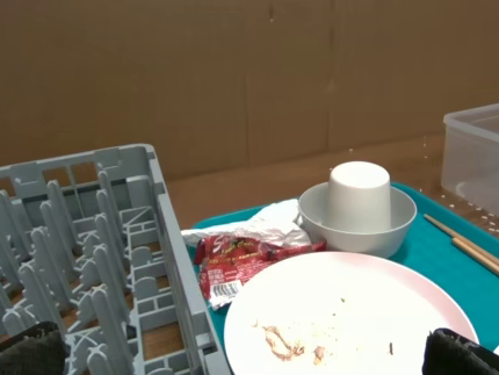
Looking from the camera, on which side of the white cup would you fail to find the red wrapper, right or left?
right
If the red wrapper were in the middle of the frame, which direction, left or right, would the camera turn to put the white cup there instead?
right
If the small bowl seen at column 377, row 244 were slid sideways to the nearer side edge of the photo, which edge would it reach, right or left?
right
